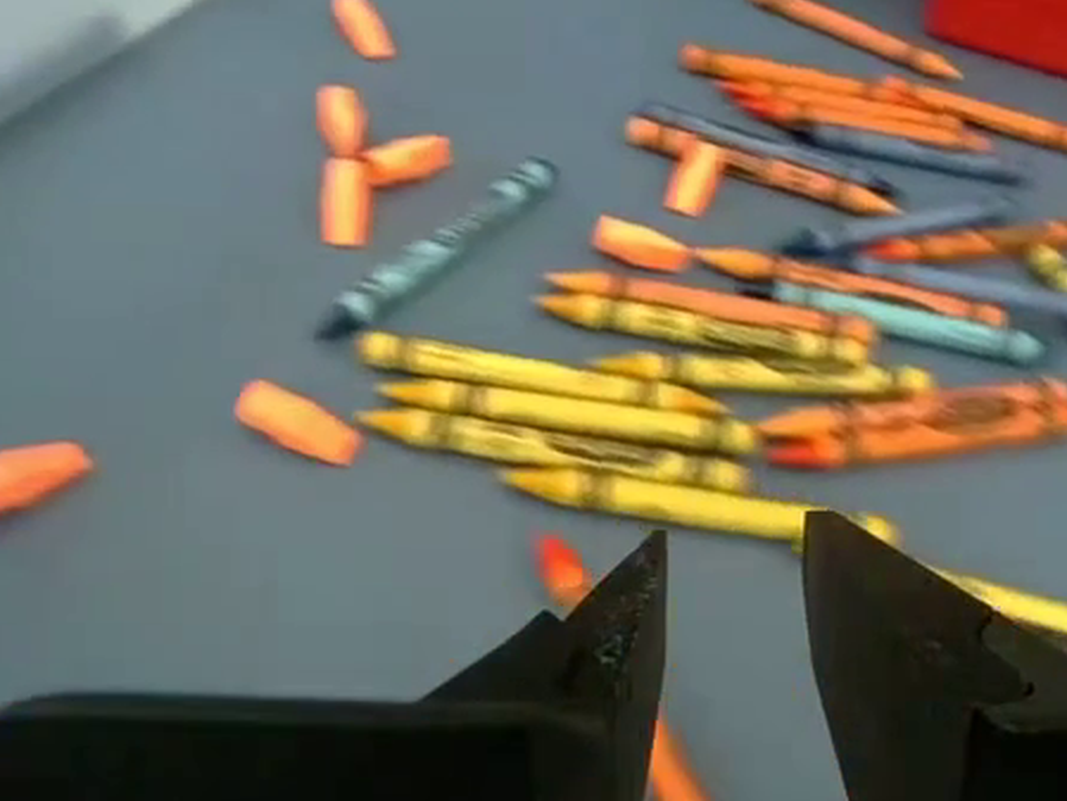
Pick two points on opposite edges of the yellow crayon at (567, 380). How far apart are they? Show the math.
Physical size: about 9.4 cm
Opposite edges: (356, 346), (727, 407)
Size in the image = sqrt((727 - 356)^2 + (407 - 346)^2) = 376 px
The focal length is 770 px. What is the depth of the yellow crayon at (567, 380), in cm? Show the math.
Distance from the camera = focal length * physical size / size in the image = 770 * 9.4 / 376 = 19.2 cm
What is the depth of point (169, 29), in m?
0.257
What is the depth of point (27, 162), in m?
0.214
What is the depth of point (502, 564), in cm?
16.9
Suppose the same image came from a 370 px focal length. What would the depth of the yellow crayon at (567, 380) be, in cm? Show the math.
Distance from the camera = focal length * physical size / size in the image = 370 * 9.4 / 376 = 9.2 cm
